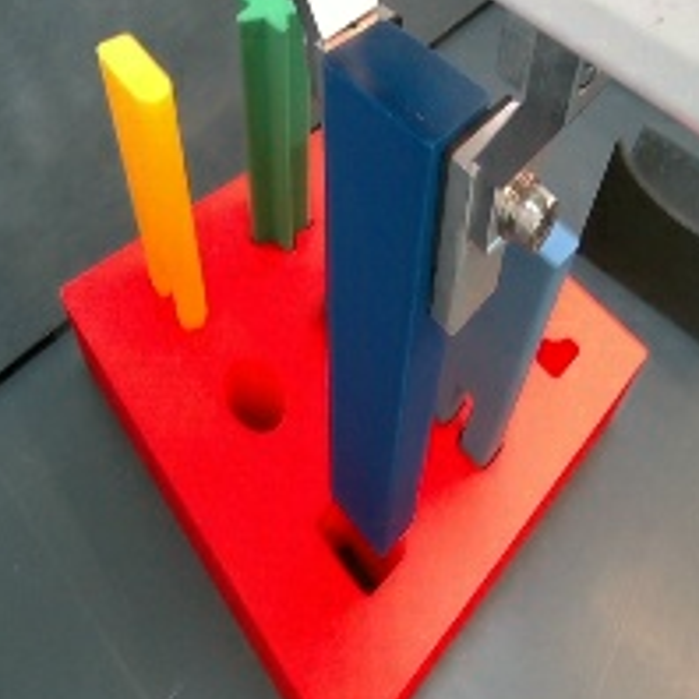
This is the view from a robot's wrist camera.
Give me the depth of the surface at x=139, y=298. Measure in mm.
300 mm
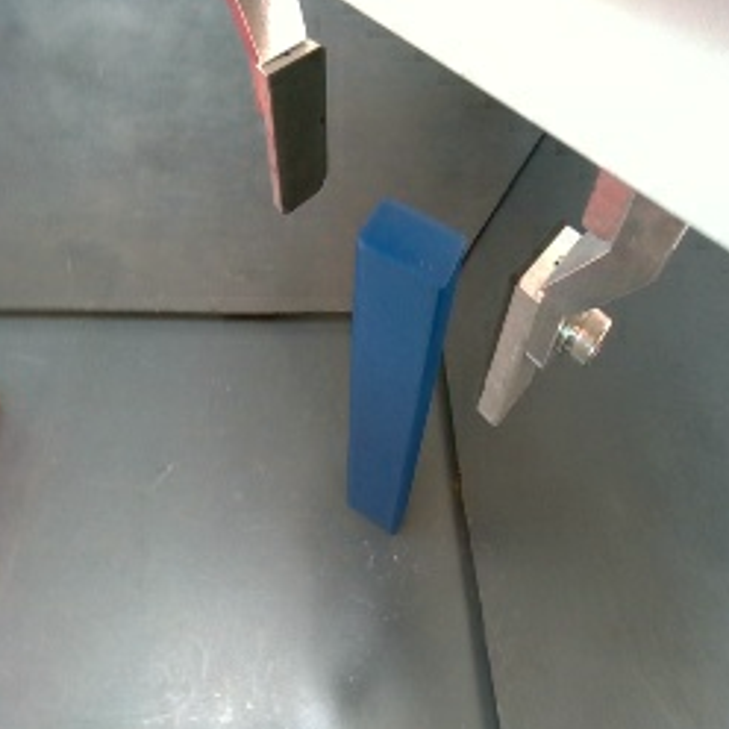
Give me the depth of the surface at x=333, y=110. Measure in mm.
306 mm
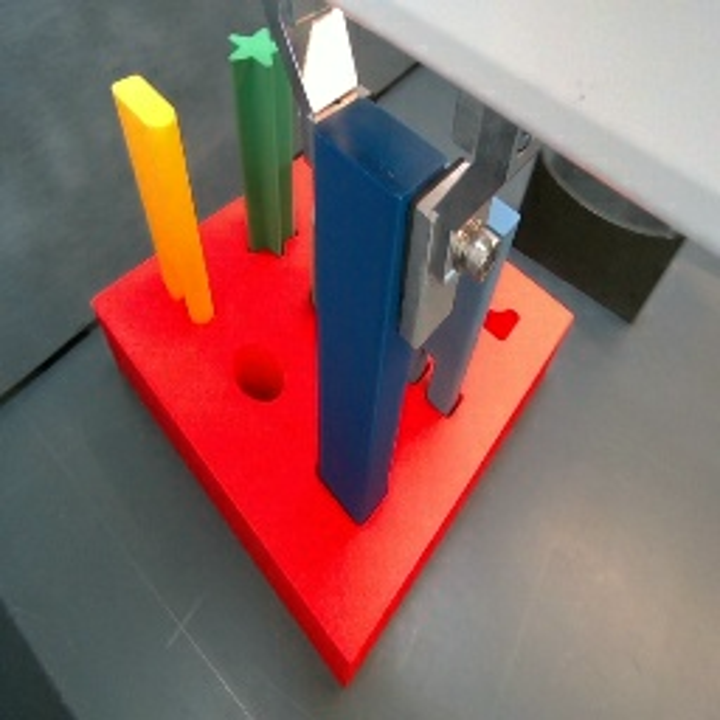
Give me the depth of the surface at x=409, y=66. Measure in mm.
552 mm
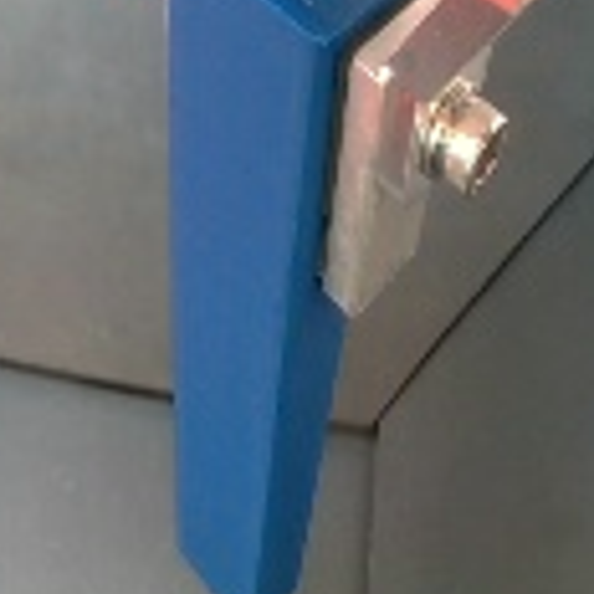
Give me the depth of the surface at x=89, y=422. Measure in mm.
393 mm
